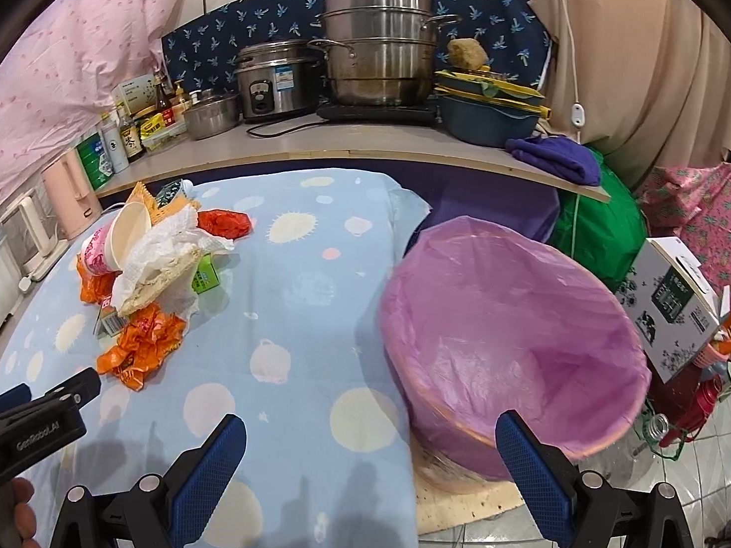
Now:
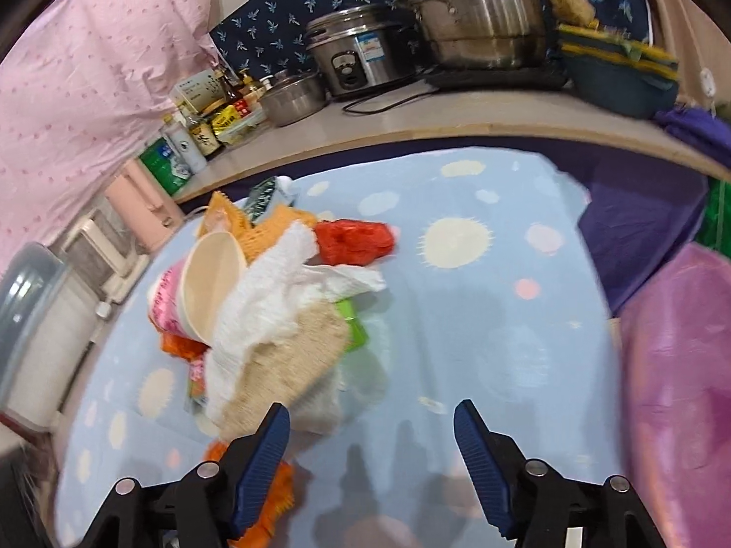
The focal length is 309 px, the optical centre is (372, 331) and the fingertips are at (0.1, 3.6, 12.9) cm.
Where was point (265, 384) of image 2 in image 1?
[150, 292]
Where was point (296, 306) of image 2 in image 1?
[177, 249]
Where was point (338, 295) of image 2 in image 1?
[203, 247]
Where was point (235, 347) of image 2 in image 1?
[139, 263]
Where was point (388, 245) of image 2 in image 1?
[245, 228]
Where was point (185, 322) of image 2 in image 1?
[109, 255]
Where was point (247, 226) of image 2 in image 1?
[156, 208]
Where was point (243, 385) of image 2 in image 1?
[138, 290]
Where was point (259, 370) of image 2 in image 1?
[148, 286]
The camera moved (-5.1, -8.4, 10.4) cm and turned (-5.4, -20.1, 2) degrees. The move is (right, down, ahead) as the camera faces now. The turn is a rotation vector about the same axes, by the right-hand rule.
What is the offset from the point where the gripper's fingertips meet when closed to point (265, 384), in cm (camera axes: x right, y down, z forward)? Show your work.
Same point in image 1: (150, 292)
Lens distortion: too large to triangulate
Depth ≈ 15.8 cm
Right of the camera ≈ -5.8 cm
Down from the camera ≈ 2.9 cm
From the fingertips = (right, down, depth) − fingertips = (-5.8, 2.9, 15.8) − (0.1, 3.6, 12.9) = (-5.9, -0.7, 2.9) cm
Between the fingers? no
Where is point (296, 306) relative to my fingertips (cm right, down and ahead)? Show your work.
Same point in image 1: (177, 249)
Lens distortion: too large to triangulate
Depth ≈ 17.9 cm
Right of the camera = (x − centre x) × depth ÷ focal length = (296 − 372) × 17.9 ÷ 309 = -4.4 cm
Down from the camera = (y − centre y) × depth ÷ focal length = (306 − 331) × 17.9 ÷ 309 = -1.4 cm
From the fingertips = (right, down, depth) − fingertips = (-4.4, -1.4, 17.9) − (0.1, 3.6, 12.9) = (-4.5, -5.0, 5.0) cm
Between the fingers? no
